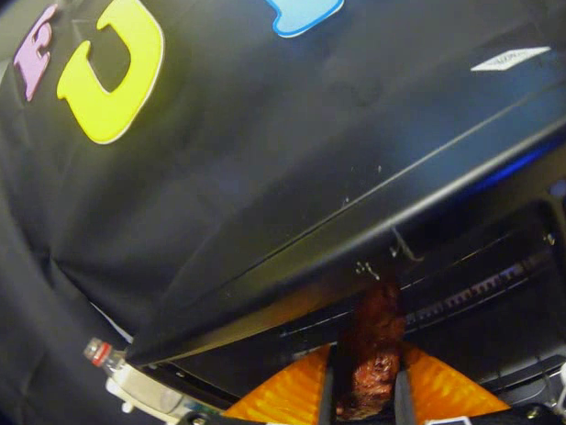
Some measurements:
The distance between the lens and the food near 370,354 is 0.103 meters.
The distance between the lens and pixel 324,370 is 0.107 meters.
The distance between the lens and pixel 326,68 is 0.376 meters.
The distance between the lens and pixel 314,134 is 0.432 meters.
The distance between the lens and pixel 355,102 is 0.387 meters.
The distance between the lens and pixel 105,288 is 0.727 meters.
